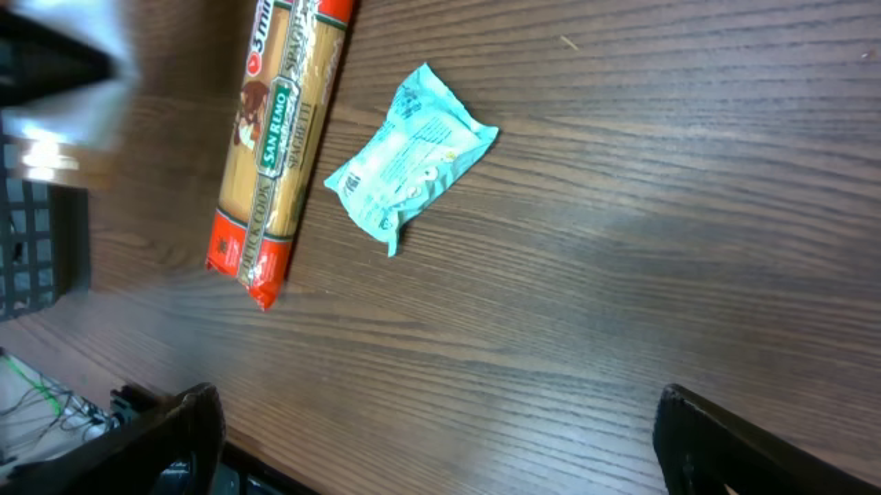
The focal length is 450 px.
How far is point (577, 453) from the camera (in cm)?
31.2
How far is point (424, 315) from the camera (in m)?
0.356
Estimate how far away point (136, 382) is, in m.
0.568
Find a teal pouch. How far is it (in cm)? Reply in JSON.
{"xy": [430, 142], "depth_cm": 30.4}
